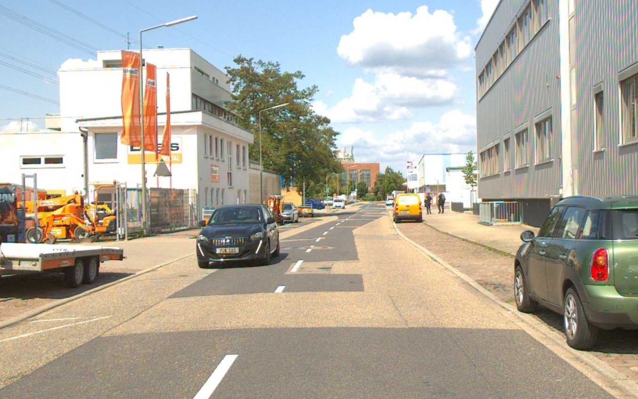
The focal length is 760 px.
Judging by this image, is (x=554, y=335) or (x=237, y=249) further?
(x=237, y=249)

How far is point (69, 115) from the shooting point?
65.7 metres

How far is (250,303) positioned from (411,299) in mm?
2505

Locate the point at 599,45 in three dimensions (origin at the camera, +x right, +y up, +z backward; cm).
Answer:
(794, 416, -2104)

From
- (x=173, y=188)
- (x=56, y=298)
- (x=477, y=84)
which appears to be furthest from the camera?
(x=477, y=84)

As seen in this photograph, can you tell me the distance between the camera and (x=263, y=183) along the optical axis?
216 feet

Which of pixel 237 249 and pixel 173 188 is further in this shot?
pixel 173 188

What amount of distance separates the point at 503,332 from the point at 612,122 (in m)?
12.9

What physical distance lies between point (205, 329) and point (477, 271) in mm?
8739

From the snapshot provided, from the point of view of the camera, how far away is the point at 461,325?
9365 millimetres

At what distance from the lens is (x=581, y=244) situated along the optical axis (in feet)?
25.5

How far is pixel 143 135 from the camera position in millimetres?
32535

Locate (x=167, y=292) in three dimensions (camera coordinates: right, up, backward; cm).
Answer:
(-265, -156, -1359)

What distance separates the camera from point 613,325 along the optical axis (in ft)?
24.5

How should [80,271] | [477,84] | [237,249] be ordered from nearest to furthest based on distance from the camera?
[80,271], [237,249], [477,84]

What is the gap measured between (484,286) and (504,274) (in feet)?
5.96

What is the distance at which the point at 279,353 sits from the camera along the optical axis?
298 inches

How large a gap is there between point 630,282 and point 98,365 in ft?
17.2

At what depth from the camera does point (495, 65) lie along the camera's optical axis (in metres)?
42.6

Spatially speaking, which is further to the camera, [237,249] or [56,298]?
[237,249]

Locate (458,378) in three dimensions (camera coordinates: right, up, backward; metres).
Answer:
(1.20, -1.46, -6.46)

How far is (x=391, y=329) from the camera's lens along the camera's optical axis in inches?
352

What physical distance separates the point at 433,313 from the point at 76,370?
16.4 feet
